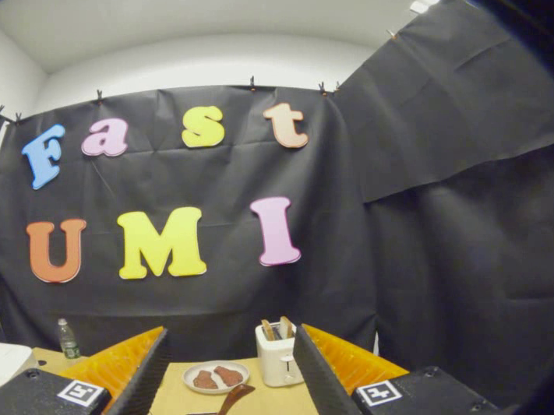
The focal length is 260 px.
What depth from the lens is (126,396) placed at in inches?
2.04

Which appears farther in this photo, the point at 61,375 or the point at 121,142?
the point at 121,142

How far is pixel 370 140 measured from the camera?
103.7 cm

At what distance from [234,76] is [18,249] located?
60.17 inches

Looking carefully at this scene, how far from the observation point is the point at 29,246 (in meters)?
0.667

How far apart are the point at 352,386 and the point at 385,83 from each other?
3.814 ft

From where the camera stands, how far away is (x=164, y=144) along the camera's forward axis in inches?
39.25

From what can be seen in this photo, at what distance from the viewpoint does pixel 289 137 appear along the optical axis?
45.32 inches

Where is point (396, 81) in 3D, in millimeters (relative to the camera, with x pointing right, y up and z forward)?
(527, 600, 812)

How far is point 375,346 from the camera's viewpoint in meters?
0.948

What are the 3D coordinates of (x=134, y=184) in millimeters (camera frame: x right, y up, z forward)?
(-596, 128, 923)

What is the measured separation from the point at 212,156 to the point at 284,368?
95.1 centimetres

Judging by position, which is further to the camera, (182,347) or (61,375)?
(182,347)

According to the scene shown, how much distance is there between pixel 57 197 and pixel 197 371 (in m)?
1.022

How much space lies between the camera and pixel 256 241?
98.4 cm

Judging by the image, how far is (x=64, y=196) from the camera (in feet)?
2.621

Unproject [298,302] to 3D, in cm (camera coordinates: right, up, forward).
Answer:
(10.2, -45.0, 97.7)

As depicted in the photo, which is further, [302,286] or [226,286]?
[302,286]

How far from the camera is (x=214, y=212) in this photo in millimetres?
993

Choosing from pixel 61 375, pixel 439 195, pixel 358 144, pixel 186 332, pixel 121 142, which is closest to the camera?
pixel 61 375

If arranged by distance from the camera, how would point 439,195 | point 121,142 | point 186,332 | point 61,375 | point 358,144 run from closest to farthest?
1. point 61,375
2. point 439,195
3. point 186,332
4. point 121,142
5. point 358,144

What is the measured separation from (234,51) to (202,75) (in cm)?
39.8

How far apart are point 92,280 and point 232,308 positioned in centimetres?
60.2
